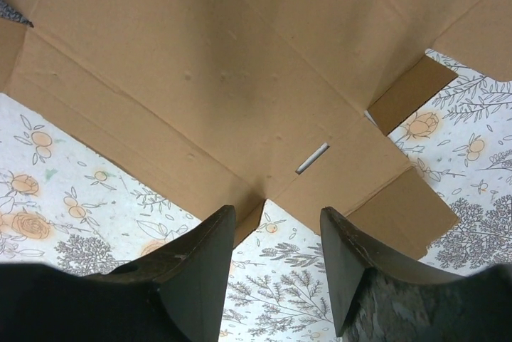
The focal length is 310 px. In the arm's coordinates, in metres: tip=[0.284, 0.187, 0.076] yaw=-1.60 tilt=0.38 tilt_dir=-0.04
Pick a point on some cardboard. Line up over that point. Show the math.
Cardboard: pixel (205, 88)
Going straight down, the gripper lands at: (277, 152)
Offset right in the picture ≈ -0.044 m
Offset up in the picture ≈ 0.044 m
Picture right, in the arm's axes = (cos(yaw), sin(yaw)) = (cos(-1.60), sin(-1.60)) = (-0.029, -1.000)
Picture up, in the arm's axes = (-sin(yaw), cos(yaw)) = (1.000, -0.029)
Move = offset right · picture right + offset up · picture up = -0.044 · (-0.029, -1.000) + 0.044 · (1.000, -0.029) = (0.045, 0.043) m
Target = tip + move = (0.284, 0.187) + (0.045, 0.043) = (0.329, 0.230) m
Distance to move = √(0.045² + 0.043²) = 0.062 m
Lined up before the move (within 0.02 m)? 0.062 ≥ 0.02, so no
